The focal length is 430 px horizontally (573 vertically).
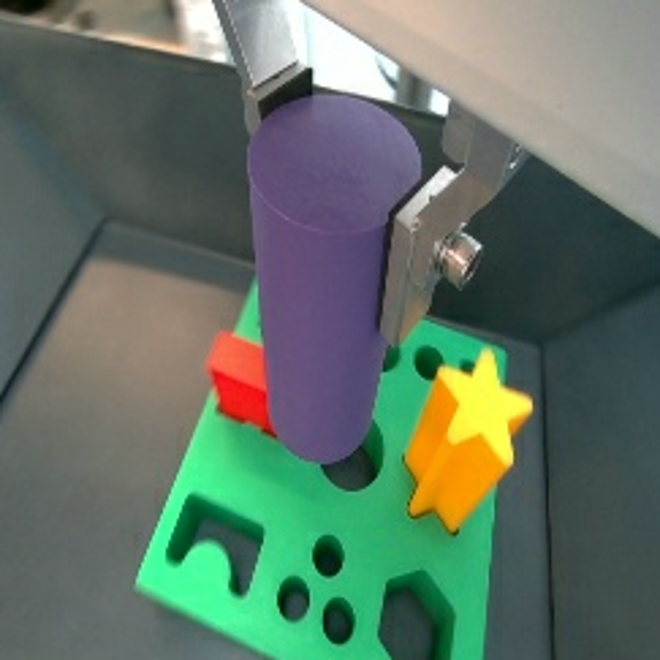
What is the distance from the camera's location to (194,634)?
0.312m

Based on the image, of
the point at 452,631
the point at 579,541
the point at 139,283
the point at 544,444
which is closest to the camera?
the point at 452,631

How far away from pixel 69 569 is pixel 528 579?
36.7cm

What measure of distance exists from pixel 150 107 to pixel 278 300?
346 millimetres

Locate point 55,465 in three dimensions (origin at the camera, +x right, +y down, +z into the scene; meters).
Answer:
(-0.238, 0.089, 0.359)

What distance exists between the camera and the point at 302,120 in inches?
5.49

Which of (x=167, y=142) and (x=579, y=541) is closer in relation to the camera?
(x=579, y=541)

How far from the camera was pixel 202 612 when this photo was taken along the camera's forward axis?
27.4cm

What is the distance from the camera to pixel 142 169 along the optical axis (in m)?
0.441

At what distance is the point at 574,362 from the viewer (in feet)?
1.301

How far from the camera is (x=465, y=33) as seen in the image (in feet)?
0.222

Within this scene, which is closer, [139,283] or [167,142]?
[167,142]

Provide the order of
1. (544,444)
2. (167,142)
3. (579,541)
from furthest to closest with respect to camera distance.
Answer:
(167,142), (544,444), (579,541)

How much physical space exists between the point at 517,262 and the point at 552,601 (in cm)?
21.7

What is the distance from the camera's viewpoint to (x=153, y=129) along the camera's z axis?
414 mm

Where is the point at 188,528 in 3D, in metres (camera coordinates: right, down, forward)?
(-0.109, 0.115, 0.323)

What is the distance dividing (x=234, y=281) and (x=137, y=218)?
130 millimetres

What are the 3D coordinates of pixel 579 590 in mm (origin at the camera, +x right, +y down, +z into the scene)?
(189, 148, 320)

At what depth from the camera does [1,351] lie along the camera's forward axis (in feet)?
1.268

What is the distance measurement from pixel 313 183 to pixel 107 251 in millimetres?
420

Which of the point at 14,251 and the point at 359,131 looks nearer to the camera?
the point at 359,131

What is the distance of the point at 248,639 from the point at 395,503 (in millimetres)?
122

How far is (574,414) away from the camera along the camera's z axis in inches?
14.83
